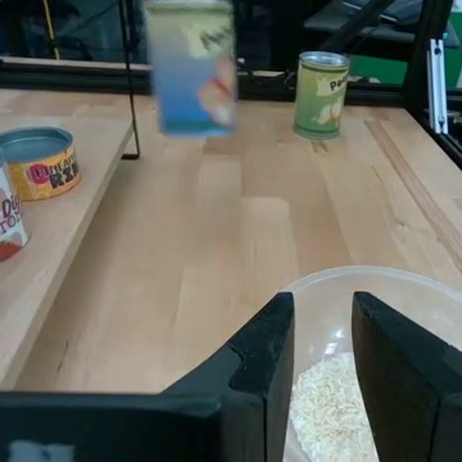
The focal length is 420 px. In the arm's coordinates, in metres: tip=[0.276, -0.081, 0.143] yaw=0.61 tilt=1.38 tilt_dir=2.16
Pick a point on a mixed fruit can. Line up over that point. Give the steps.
Mixed fruit can: at (191, 34)
Going straight down, the gripper lands: below the picture
Gap right in the picture: about -0.081 m
Gap up in the picture: about 0.251 m
Picture right, in the arm's axes = (cos(yaw), sin(yaw)) = (cos(0.61), sin(0.61)) = (0.820, 0.573)
Picture up, in the arm's axes = (-sin(yaw), cos(yaw)) = (-0.573, 0.820)
Move = gap right * picture right + gap up * picture up = -0.081 * (0.820, 0.573) + 0.251 * (-0.573, 0.820) = (-0.210, 0.159) m
Target = tip + move = (0.276, -0.081) + (-0.210, 0.159) = (0.066, 0.078) m
Distance to move = sqrt((-0.210)^2 + 0.159^2) = 0.263 m
Lined up before moving (within 0.02 m)? 0.263 >= 0.02, so no
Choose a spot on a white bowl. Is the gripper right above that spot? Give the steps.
White bowl: at (448, 313)
Going straight down, the gripper lands: below the picture
Gap right in the picture: about 0.107 m
Gap up in the picture: about 0.116 m
Picture right, in the arm's axes = (cos(yaw), sin(yaw)) = (cos(0.61), sin(0.61)) = (0.820, 0.573)
Picture up, in the arm's axes = (-sin(yaw), cos(yaw)) = (-0.573, 0.820)
Move = gap right * picture right + gap up * picture up = 0.107 * (0.820, 0.573) + 0.116 * (-0.573, 0.820) = (0.021, 0.156) m
Target = tip + move = (0.276, -0.081) + (0.021, 0.156) = (0.297, 0.075) m
Distance to move = sqrt(0.021^2 + 0.156^2) = 0.157 m
Lined up (within 0.02 m)? 0.157 >= 0.02, so no
